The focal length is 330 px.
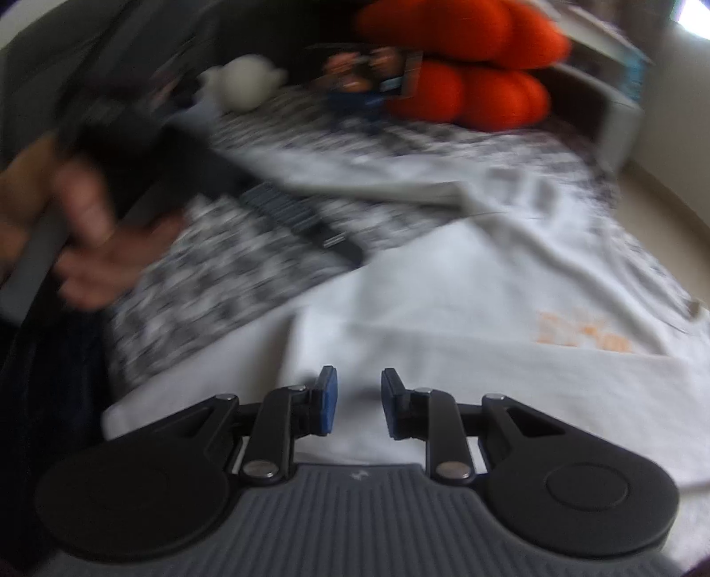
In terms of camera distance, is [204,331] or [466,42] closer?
[204,331]

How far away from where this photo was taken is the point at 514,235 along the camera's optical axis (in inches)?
9.78

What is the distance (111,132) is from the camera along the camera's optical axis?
93mm

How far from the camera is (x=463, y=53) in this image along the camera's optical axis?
1.220 feet

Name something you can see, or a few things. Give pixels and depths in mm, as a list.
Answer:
- white plush (249,84): 485 mm

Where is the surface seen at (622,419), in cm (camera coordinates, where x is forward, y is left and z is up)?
(15.2, -17.5, -8.2)

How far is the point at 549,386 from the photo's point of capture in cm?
17.2

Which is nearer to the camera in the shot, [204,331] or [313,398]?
[313,398]

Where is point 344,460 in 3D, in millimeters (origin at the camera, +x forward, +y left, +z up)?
(132, 5, -73)

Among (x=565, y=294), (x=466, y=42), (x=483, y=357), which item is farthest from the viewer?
(x=466, y=42)

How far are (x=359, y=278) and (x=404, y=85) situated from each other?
32.4 cm

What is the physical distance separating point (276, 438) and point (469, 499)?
1.74 inches

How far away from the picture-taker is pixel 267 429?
7.3cm

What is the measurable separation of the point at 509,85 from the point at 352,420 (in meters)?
0.55

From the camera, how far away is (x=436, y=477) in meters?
0.06

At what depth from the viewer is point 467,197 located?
267 millimetres

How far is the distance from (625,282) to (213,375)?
34.2 centimetres

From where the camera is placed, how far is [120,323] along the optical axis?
0.671ft
